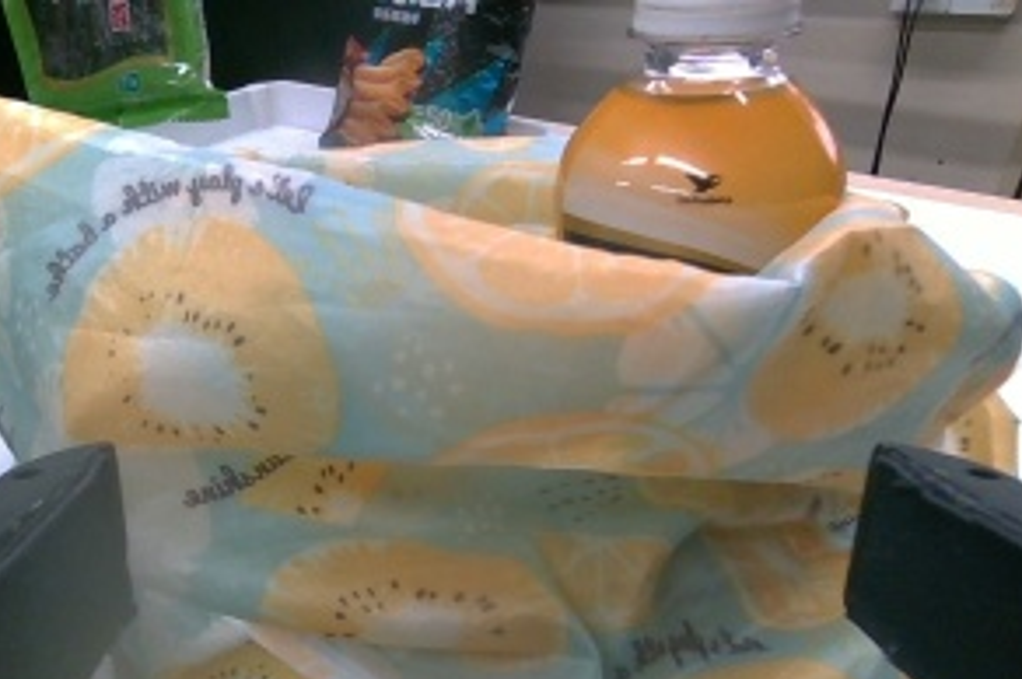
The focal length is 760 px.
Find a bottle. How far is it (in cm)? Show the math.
Pixel: (698, 148)
Edges: (575, 136), (831, 136)
Span in the image = 831 − 575 = 256 px
True span ≈ 5.1 cm
Depth = focal length × true span / span in the image = 760 × 5.1 / 256 = 15.1 cm
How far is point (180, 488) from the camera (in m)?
0.096
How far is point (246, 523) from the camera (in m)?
0.098
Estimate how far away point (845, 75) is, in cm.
134.8
